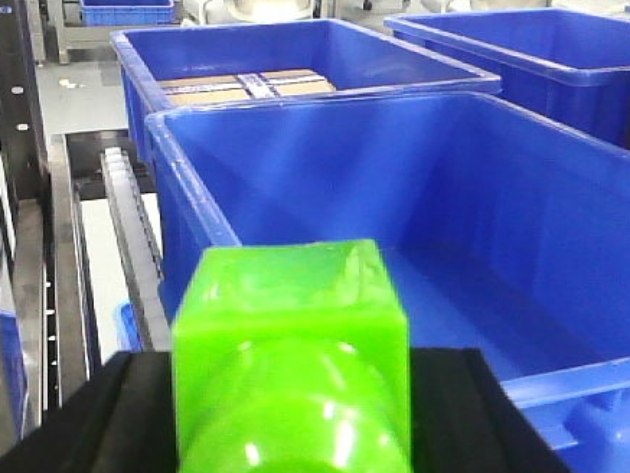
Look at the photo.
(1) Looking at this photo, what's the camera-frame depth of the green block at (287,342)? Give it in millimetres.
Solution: 95
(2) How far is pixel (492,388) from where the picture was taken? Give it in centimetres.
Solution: 10.3
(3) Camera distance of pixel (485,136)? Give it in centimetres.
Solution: 65.5
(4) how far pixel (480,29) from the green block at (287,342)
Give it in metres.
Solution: 1.157
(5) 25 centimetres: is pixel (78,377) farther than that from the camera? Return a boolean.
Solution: true
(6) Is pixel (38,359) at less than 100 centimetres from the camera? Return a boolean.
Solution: true
